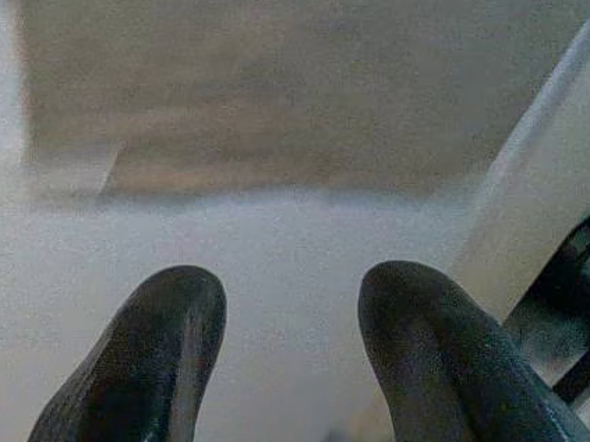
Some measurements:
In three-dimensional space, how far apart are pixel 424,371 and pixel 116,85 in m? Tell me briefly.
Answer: I get 0.253 meters.
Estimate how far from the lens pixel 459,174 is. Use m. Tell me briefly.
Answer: That's 0.432 meters.
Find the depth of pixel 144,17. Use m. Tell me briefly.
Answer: Estimated at 0.266 meters.
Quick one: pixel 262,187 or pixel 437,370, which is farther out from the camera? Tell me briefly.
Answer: My answer is pixel 262,187.
